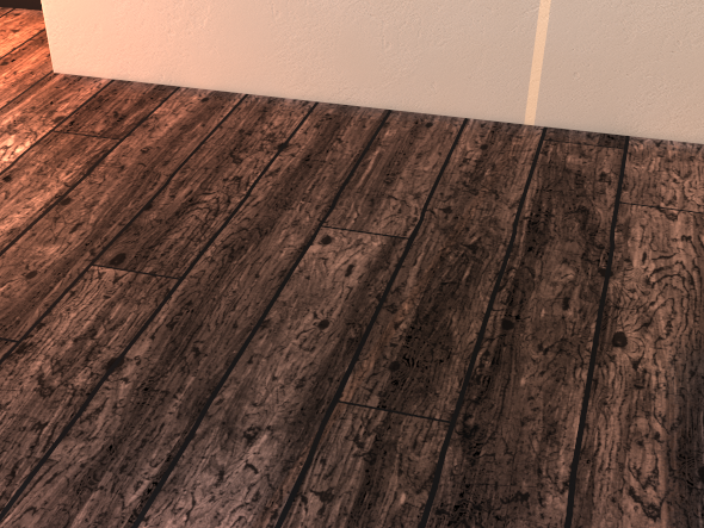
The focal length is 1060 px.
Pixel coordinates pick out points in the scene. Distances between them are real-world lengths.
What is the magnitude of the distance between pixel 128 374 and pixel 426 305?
2.01 feet

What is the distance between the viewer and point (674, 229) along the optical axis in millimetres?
2413

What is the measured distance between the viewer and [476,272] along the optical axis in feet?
7.39

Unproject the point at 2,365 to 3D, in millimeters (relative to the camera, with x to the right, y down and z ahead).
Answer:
(-658, 191, 1962)

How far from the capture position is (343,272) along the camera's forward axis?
225 cm

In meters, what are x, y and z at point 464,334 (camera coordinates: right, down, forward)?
(0.22, 0.14, 2.07)

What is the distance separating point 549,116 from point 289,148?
0.70 metres

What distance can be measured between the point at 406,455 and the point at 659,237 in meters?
0.92

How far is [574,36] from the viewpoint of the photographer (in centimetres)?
271

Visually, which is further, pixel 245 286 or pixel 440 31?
pixel 440 31

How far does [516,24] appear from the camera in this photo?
8.96 feet

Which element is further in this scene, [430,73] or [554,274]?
[430,73]

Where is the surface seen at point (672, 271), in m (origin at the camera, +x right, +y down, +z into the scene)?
(0.67, 0.02, 2.27)

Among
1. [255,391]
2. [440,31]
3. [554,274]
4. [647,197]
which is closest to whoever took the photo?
[255,391]

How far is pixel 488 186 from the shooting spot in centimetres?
258

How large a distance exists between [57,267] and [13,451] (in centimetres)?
58

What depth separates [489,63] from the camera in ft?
9.22

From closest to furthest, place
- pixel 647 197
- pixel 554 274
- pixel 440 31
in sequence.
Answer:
pixel 554 274
pixel 647 197
pixel 440 31

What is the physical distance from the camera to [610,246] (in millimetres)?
2349

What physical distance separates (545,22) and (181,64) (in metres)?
1.04

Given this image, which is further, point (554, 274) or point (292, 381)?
point (554, 274)

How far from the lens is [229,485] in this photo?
171 centimetres

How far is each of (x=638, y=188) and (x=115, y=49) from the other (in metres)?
1.54
